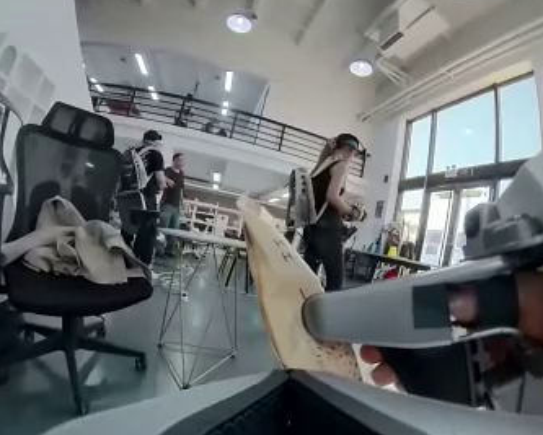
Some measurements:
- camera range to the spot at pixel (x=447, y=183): 14.2 ft
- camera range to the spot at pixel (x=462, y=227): 12.6 ft
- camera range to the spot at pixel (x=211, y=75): 20.2 ft
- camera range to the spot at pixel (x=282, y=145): 20.6 ft
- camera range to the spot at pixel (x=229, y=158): 19.0 ft
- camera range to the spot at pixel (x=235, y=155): 19.1 ft
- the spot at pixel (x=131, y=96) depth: 17.9 ft
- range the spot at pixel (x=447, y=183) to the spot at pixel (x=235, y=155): 15.4 ft
